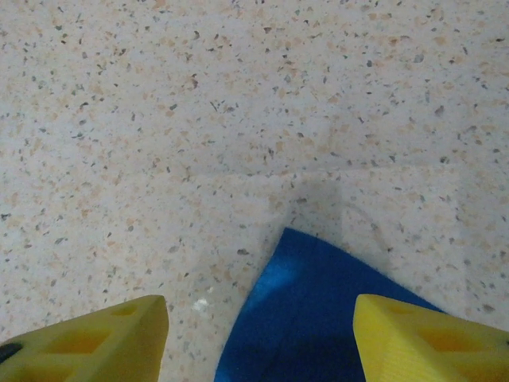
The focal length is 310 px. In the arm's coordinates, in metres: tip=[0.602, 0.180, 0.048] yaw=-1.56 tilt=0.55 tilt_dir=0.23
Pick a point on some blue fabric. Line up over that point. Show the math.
Blue fabric: pixel (292, 334)
Spot straight below the gripper: (269, 289)
Offset right in the image ≈ 0.009 m
Offset up in the image ≈ -0.016 m
Image right, in the arm's axes = (cos(yaw), sin(yaw)) = (cos(-1.56), sin(-1.56)) = (0.011, -1.000)
Image up, in the arm's axes = (-sin(yaw), cos(yaw)) = (1.000, 0.011)
Move = offset right × image right + offset up × image up = 0.009 × (0.011, -1.000) + (-0.016) × (1.000, 0.011) = (-0.016, -0.009) m
Goal = tip + move = (0.602, 0.180) + (-0.016, -0.009) = (0.586, 0.171) m
Distance to move = √((-0.016)² + (-0.009)²) = 0.018 m
Lined up already (within 0.02 m)? 0.018 < 0.02, so yes
